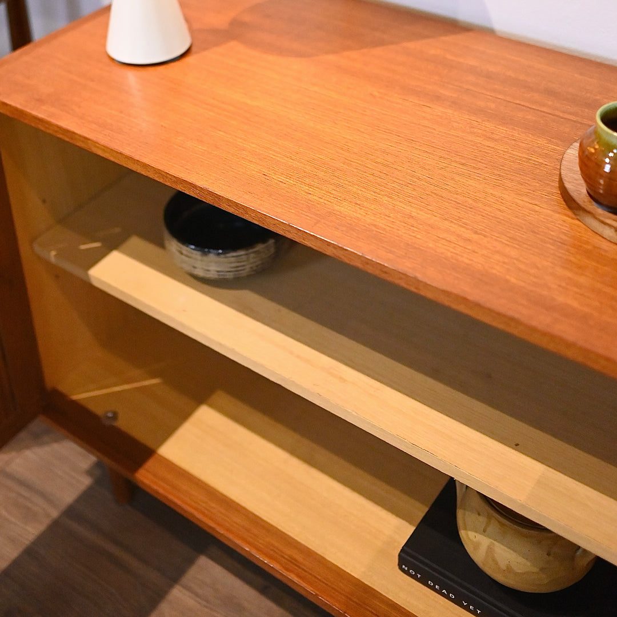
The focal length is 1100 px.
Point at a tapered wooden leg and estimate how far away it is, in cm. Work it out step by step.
Location: (121, 486)
Opposite edges: (108, 467), (129, 501)
Span in the image = √((129 − 108)² + (501 − 467)²) = 40 px
True span ≈ 5.4 cm
Depth = focal length × true span / span in the image = 1100 × 5.4 / 40 = 148.5 cm
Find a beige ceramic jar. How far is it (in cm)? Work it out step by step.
Location: (517, 546)
Opposite edges: (456, 511), (579, 579)
Span in the image = √((579 − 456)² + (579 − 511)²) = 141 px
True span ≈ 14.7 cm
Depth = focal length × true span / span in the image = 1100 × 14.7 / 141 = 114.7 cm
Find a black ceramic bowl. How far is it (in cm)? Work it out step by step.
Location: (216, 240)
Opposite edges: (164, 223), (274, 259)
Span in the image = √((274 − 164)² + (259 − 223)²) = 116 px
True span ≈ 13.3 cm
Depth = focal length × true span / span in the image = 1100 × 13.3 / 116 = 126.1 cm
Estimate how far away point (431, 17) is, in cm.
126.4
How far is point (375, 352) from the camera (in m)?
1.174
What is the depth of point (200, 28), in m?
1.230
